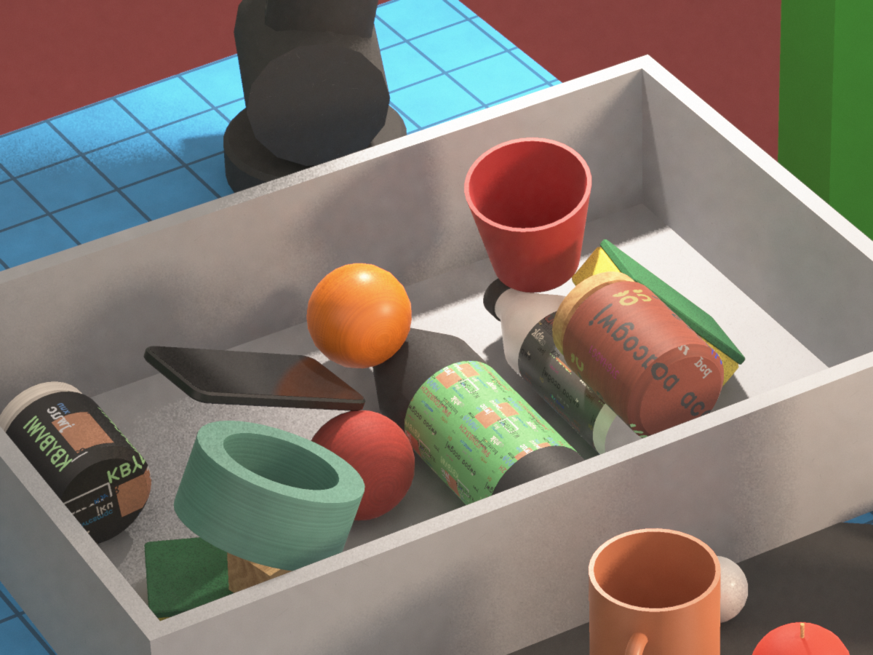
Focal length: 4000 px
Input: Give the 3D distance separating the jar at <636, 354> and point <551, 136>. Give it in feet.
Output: 1.1
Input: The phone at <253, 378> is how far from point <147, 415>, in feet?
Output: 0.6
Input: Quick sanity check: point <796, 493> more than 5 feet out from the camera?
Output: yes
